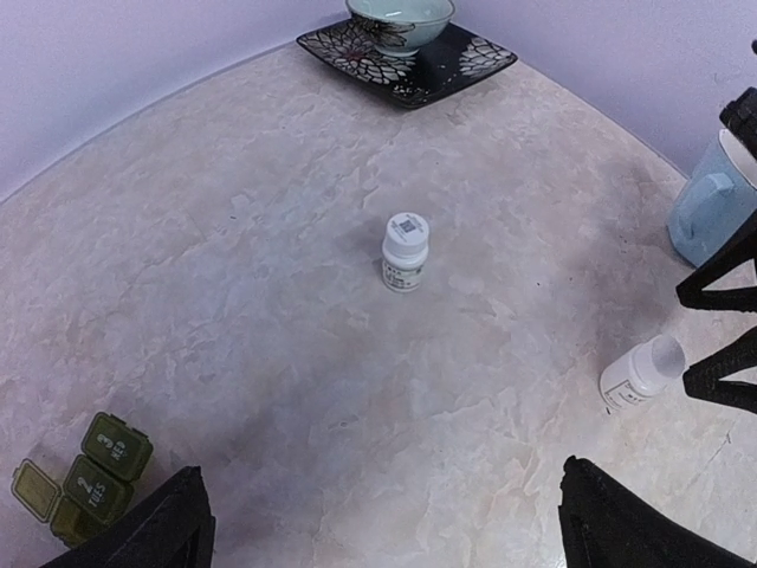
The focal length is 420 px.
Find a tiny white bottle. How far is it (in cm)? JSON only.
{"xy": [406, 239], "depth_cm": 24.4}
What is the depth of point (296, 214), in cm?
31.2
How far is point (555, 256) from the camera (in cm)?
30.5
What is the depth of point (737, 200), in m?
0.23
